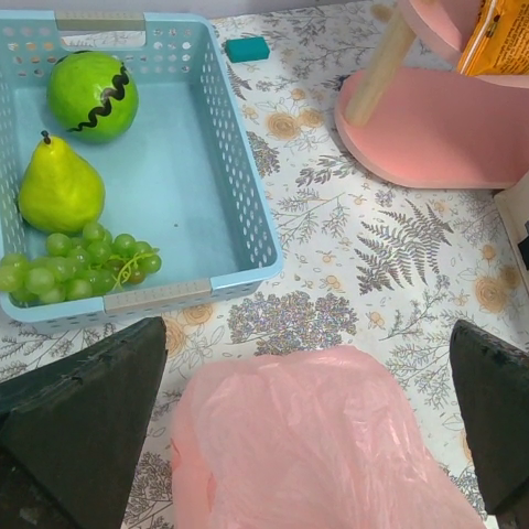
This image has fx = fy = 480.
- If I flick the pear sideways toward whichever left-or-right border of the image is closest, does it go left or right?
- Left
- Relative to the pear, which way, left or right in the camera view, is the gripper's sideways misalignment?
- Right
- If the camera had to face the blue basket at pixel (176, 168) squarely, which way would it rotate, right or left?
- Left
